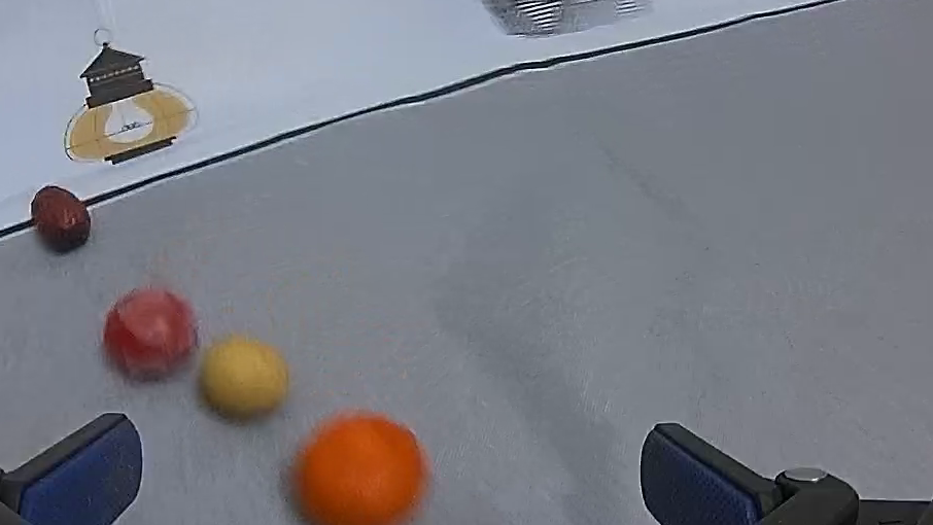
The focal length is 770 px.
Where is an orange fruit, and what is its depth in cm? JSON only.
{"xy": [361, 467], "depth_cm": 20.3}
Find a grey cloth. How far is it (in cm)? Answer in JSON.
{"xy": [905, 236], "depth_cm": 29.7}
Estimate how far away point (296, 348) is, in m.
0.262
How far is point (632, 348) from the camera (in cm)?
25.8
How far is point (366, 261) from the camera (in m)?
0.294
